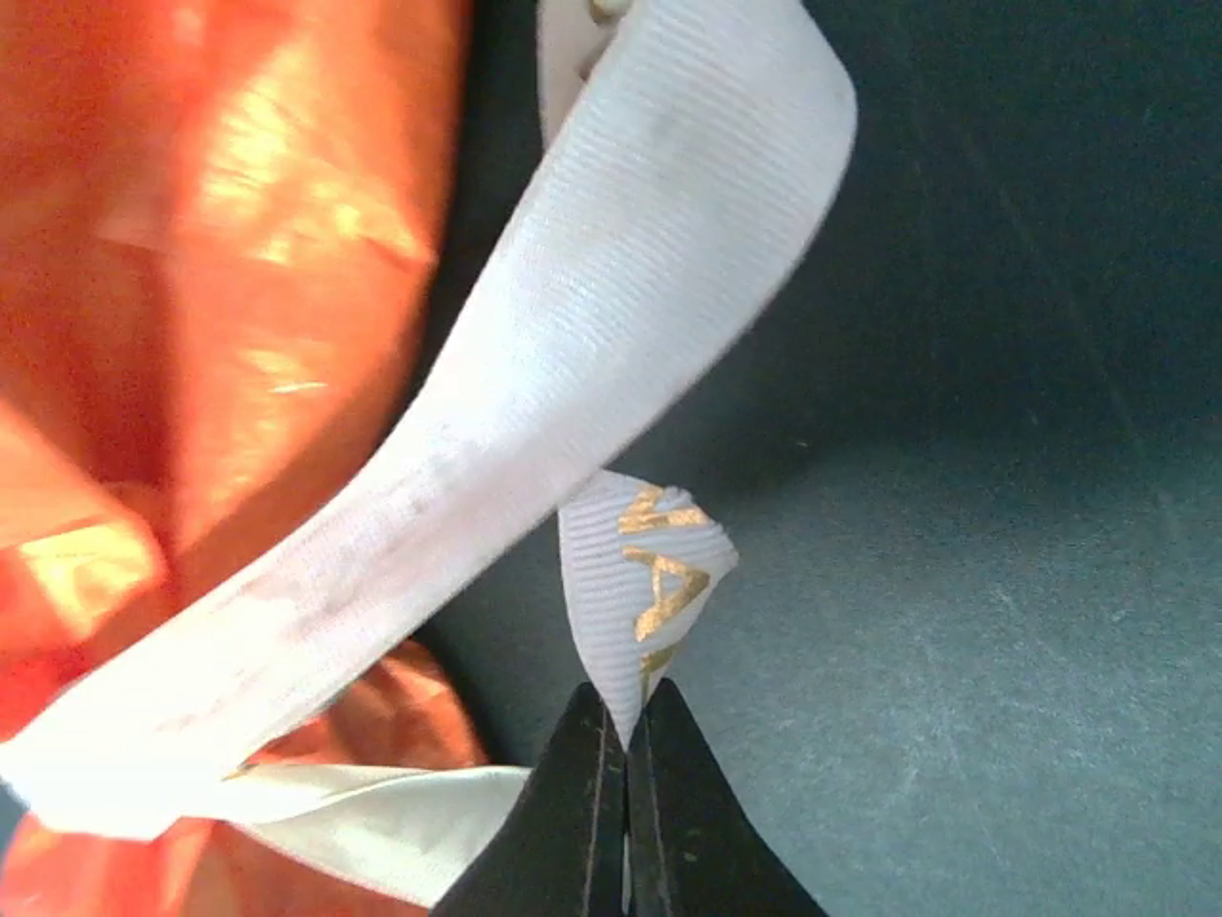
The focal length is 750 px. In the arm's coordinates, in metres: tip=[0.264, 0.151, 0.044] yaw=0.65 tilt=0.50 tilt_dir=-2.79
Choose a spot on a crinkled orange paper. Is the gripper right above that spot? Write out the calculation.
Crinkled orange paper: pixel (226, 167)
Spot straight below the gripper: (724, 597)
Gap right in the image ≈ -0.062 m
Gap up in the image ≈ 0.069 m
Image right, in the arm's axes = (cos(yaw), sin(yaw)) = (cos(0.65), sin(0.65)) = (0.796, 0.605)
Image up, in the arm's axes = (-sin(yaw), cos(yaw)) = (-0.605, 0.796)
Move = gap right × image right + gap up × image up = -0.062 × (0.796, 0.605) + 0.069 × (-0.605, 0.796) = (-0.091, 0.017) m
New position = tip + move = (0.264, 0.151) + (-0.091, 0.017) = (0.173, 0.168) m
Distance to move = √((-0.091)² + 0.017²) = 0.093 m
Lined up (within 0.02 m)? 0.093 ≥ 0.02, so no
